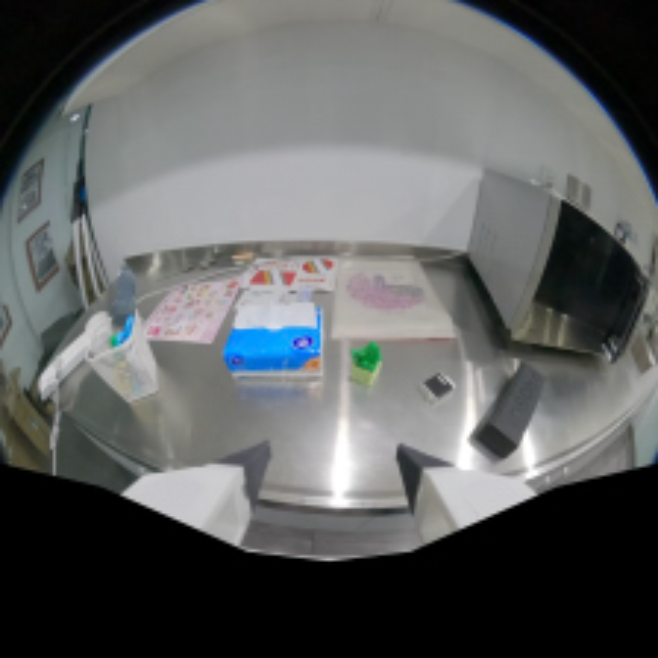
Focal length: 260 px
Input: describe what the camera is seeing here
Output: A fisheye view of a shiny metal work surface with a blue pack of tissues, a small green item, printed sheets, a white container and a dark-fronted appliance on it, with two gripper jaws at the bottom.
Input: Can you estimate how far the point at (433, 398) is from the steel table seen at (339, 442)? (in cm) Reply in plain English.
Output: The distance from the steel table seen at (339, 442) to the point at (433, 398) is 14.1 cm.
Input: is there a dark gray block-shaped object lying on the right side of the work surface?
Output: Yes, a dark gray block-shaped object is lying there on the right.
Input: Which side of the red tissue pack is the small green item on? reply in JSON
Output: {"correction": "the tissue pack is blue, not red", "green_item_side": "right"}
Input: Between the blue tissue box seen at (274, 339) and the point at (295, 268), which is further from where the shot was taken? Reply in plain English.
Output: Looking at the point at (295, 268) and the blue tissue box seen at (274, 339), the one further back is the point at (295, 268).
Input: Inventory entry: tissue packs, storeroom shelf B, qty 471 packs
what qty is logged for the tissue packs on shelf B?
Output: The logged quantity is 471 packs.
